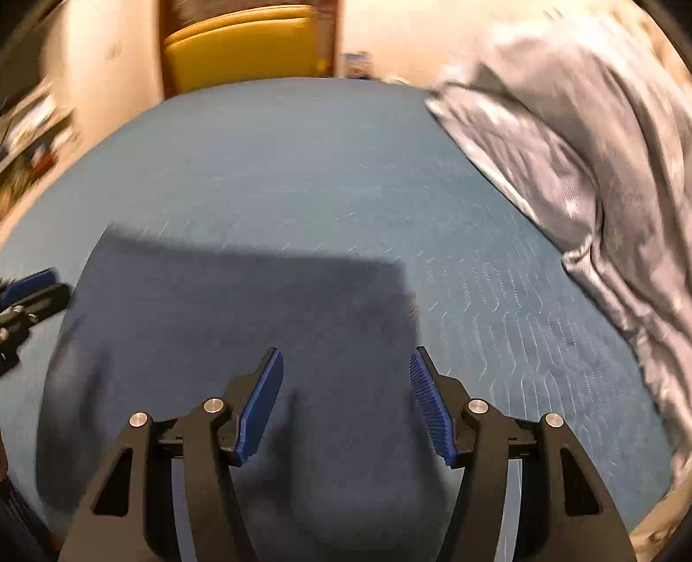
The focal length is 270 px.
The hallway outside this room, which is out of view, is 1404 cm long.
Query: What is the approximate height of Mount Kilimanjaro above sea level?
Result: Mount Kilimanjaro rises approximately 5,895 metres above sea level.
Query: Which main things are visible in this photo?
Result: Bed, dark blue cloth, grey blanket, gripper jaws, yellow padded object.
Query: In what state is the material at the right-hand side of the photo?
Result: It is crumpled and bunched up.
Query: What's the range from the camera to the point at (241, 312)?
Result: ~20.8 cm
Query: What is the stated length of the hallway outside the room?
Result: The hallway is 1404 cm long.
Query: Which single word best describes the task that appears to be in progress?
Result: Folding
